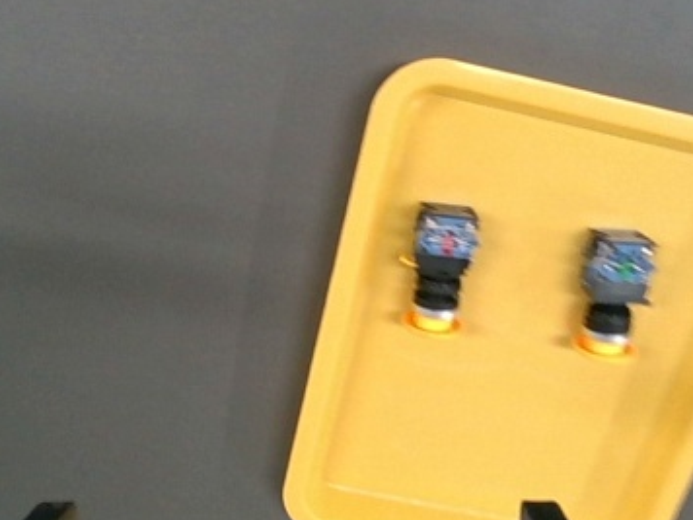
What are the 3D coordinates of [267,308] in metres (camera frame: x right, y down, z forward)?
(-0.052, 0.032, 0.495)

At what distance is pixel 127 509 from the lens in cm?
55.1

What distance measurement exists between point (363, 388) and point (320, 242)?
107 millimetres

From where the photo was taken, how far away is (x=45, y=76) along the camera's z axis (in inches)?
17.55

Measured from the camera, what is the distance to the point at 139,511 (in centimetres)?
55.1

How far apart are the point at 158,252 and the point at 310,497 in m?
0.198

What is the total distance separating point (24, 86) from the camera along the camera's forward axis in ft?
1.470

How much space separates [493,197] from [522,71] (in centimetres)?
7.7

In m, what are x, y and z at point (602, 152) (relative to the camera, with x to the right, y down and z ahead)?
(0.154, -0.065, 0.457)

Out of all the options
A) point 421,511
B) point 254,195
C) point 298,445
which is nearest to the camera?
point 254,195

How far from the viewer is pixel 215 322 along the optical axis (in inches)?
19.64

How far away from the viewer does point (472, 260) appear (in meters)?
0.448

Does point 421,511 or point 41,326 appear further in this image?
point 421,511

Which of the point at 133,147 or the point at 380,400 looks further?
the point at 380,400

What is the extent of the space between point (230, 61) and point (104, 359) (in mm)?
219

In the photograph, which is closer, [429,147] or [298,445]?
[429,147]

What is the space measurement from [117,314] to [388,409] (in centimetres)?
19.4

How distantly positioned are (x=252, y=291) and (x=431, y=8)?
0.676ft

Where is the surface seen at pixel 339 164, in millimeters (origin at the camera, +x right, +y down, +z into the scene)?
(-4, -58, 462)

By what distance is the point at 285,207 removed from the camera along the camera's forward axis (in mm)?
472

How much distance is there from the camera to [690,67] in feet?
1.446

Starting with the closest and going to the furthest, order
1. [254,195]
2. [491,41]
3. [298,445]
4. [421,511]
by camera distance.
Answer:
1. [491,41]
2. [254,195]
3. [298,445]
4. [421,511]

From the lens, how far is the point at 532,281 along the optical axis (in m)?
0.486
